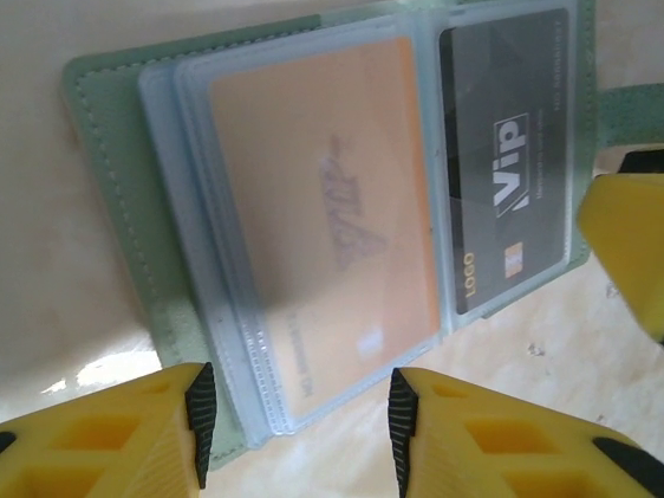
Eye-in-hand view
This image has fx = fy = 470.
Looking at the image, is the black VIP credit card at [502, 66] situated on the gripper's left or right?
Right
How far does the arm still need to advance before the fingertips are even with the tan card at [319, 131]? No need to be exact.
4 cm
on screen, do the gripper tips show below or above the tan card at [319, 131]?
Below
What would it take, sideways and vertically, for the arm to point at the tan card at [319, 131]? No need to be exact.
Right 0 cm, up 4 cm
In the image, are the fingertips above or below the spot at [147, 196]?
Below
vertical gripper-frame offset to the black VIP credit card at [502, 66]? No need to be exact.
Up 5 cm
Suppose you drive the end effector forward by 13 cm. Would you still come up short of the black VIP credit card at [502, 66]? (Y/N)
N
